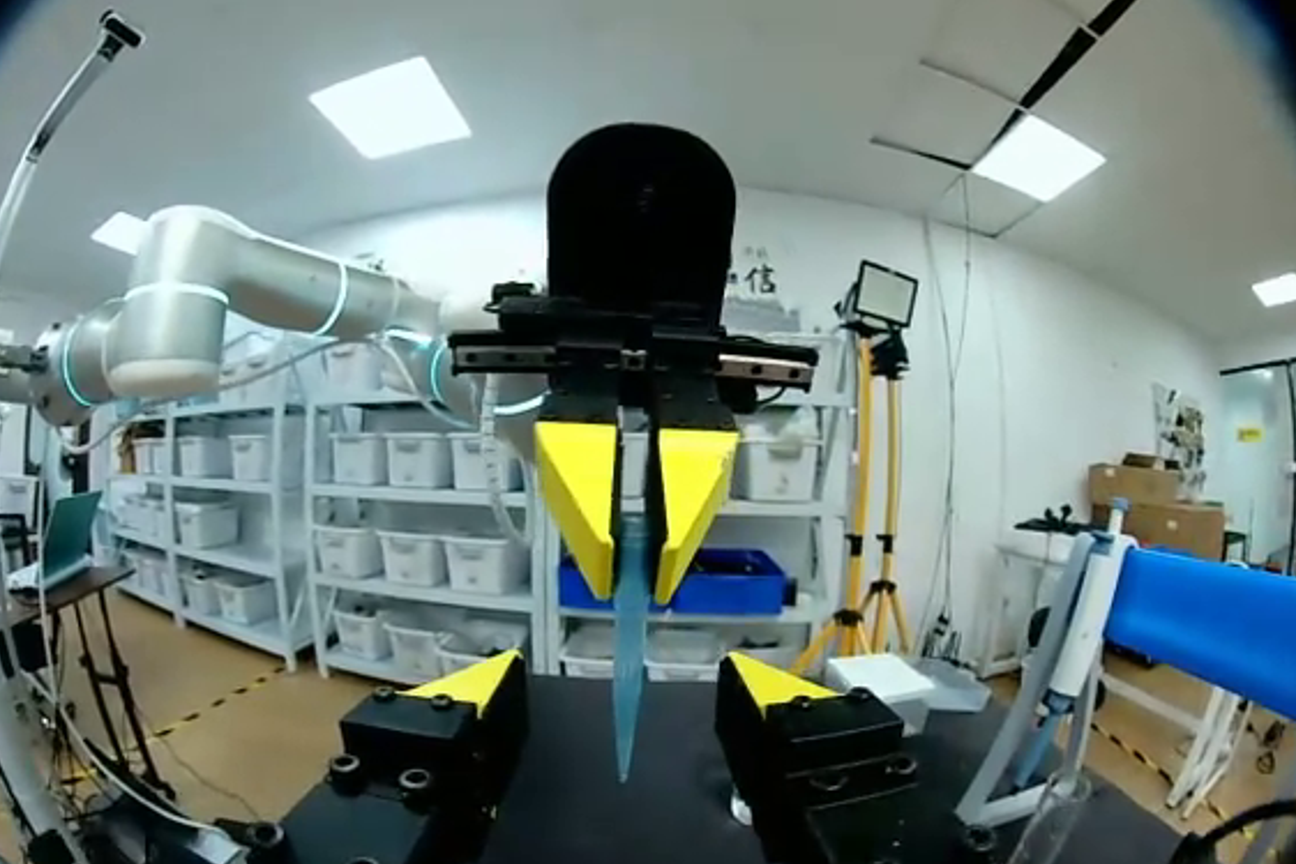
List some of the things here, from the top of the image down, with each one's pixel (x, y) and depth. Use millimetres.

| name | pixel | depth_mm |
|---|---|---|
| white storage bin | [349, 367] | 1911 |
| white storage bin | [466, 448] | 1893 |
| white storage bin | [356, 457] | 1969 |
| white storage bin | [413, 459] | 1932 |
| white box | [769, 468] | 1712 |
| white storage bin | [351, 551] | 1882 |
| white storage bin | [409, 558] | 1897 |
| white storage bin | [473, 565] | 1868 |
| blue plastic bin | [720, 581] | 1703 |
| white storage bin | [243, 597] | 2050 |
| yellow tripod | [859, 627] | 1595 |
| white storage bin | [360, 632] | 1957 |
| white storage bin | [413, 643] | 1864 |
| white box | [893, 680] | 488 |

